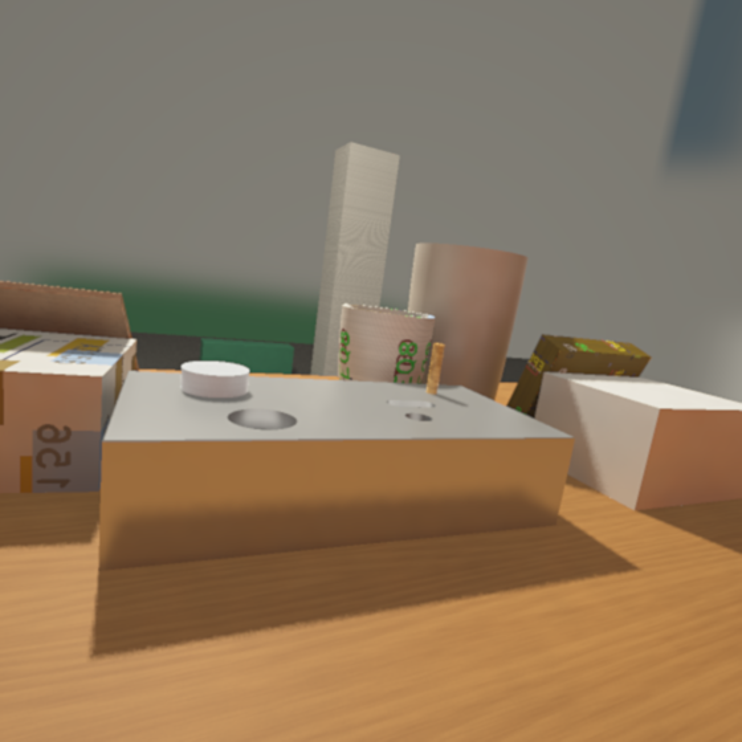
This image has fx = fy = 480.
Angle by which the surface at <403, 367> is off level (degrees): 85
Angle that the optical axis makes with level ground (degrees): 10
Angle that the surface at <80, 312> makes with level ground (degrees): 35
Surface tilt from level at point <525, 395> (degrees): 90
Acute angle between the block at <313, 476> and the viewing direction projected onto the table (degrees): 66
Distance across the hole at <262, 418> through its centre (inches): 1.2
